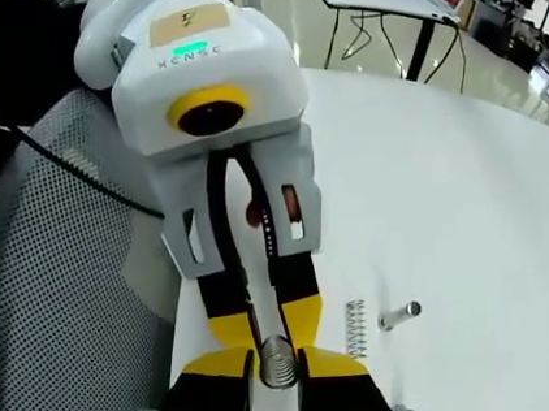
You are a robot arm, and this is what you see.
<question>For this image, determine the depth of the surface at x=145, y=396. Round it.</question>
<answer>19 centimeters</answer>
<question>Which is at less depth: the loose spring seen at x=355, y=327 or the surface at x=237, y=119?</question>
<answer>the surface at x=237, y=119</answer>
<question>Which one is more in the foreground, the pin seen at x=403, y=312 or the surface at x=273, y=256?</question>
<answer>the surface at x=273, y=256</answer>
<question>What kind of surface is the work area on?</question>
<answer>A smooth white tabletop</answer>
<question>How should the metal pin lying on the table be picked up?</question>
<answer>Grip it gently across its shaft so it doesn't roll.</answer>
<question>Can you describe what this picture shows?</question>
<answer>A white and grey gripper device with yellow and black fingertips is over a white table, with a coiled spring between its tips and another spring and a metal pin lying nearby.</answer>
